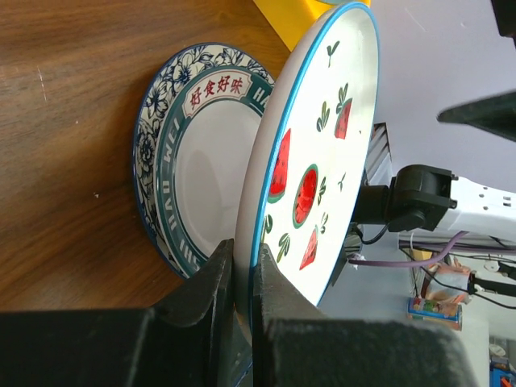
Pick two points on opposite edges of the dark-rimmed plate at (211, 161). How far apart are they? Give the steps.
Actual size ~ 15.8 cm
Opposite edges: (177, 261), (227, 65)
Size in pixels = sqrt((227 - 177)**2 + (261 - 65)**2) = 202 px
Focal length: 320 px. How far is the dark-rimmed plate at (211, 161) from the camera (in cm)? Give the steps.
Distance = focal length * actual size / size in pixels = 320 * 15.8 / 202 = 25.0 cm
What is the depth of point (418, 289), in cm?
99.2
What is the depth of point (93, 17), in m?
0.202
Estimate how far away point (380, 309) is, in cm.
65.3
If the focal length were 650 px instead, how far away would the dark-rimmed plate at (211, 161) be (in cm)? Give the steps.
Distance = focal length * actual size / size in pixels = 650 * 15.8 / 202 = 50.8 cm
